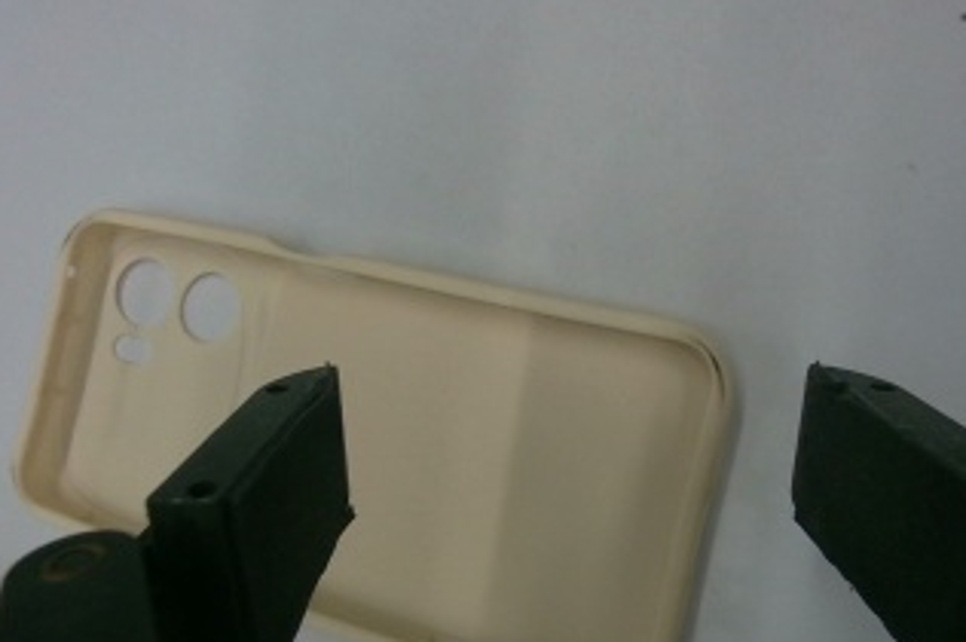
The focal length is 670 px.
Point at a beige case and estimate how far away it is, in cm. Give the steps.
Pixel: (536, 405)
Edges: (329, 624), (412, 270)
Size in pixels = √((412 - 329)² + (624 - 270)²) = 364 px
Real size ≈ 8.8 cm
Depth = focal length × real size / size in pixels = 670 × 8.8 / 364 = 16.2 cm
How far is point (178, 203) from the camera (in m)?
0.18
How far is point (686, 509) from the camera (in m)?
0.14
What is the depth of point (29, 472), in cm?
18.3
